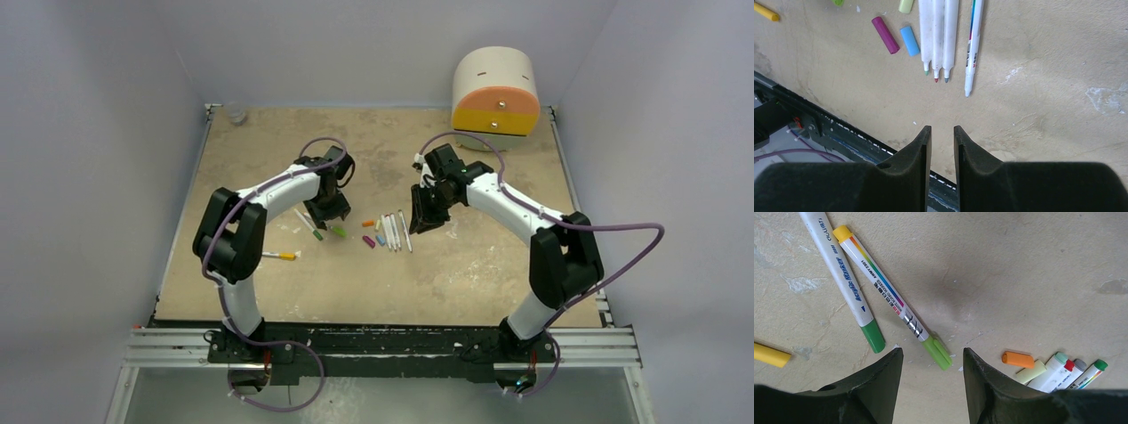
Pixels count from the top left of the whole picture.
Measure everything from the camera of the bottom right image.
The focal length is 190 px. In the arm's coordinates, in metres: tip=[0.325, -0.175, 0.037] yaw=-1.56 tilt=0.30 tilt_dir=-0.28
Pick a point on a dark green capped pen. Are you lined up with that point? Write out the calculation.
Dark green capped pen: pixel (844, 278)
Where the gripper would land: (932, 336)
Gap right in the image ≈ -0.058 m
Gap up in the image ≈ 0.055 m
Image right, in the arm's axes = (cos(yaw), sin(yaw)) = (cos(-1.56), sin(-1.56)) = (0.011, -1.000)
Image up, in the arm's axes = (-sin(yaw), cos(yaw)) = (1.000, 0.011)
Move = gap right · image right + gap up · image up = -0.058 · (0.011, -1.000) + 0.055 · (1.000, 0.011) = (0.054, 0.059) m
New position = tip + move = (0.325, -0.175) + (0.054, 0.059) = (0.379, -0.116) m
Length of the move = √(0.054² + 0.059²) = 0.080 m
Lined up (within 0.02 m)? 0.080 ≥ 0.02, so no
